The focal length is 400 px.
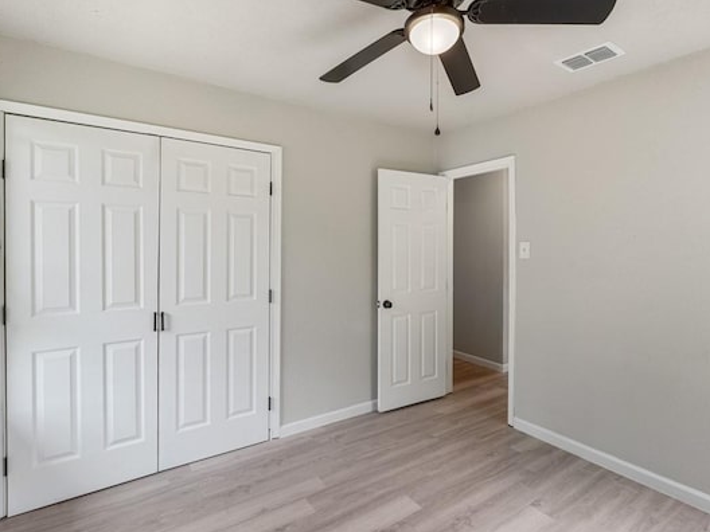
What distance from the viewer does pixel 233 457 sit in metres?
2.77

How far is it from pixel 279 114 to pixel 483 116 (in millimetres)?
1623

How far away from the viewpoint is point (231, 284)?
2821 mm

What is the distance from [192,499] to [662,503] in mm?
2612

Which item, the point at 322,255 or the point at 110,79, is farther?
the point at 322,255

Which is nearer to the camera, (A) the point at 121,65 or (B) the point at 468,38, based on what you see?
(B) the point at 468,38

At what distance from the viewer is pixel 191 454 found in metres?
2.71

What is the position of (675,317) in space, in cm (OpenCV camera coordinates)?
(184, 30, 220)

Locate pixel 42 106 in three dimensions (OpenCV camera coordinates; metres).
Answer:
(-1.68, -0.86, 2.27)

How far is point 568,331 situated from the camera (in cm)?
275

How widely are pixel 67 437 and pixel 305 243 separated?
1.83 m

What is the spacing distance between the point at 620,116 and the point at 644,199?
0.55 metres

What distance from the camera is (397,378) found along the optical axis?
3.48 metres

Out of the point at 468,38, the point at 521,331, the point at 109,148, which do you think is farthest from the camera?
the point at 521,331

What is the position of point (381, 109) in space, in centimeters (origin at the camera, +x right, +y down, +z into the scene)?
(21, -123, 314)

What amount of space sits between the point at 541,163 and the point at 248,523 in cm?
294

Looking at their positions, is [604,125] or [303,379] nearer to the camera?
[604,125]

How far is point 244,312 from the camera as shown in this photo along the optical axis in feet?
9.41

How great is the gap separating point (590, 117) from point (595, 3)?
1.46 m

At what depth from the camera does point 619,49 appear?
82.0 inches

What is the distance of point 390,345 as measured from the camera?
3.44 meters

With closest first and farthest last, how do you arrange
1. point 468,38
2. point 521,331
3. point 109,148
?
point 468,38 → point 109,148 → point 521,331

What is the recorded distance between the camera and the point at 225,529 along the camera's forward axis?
206cm
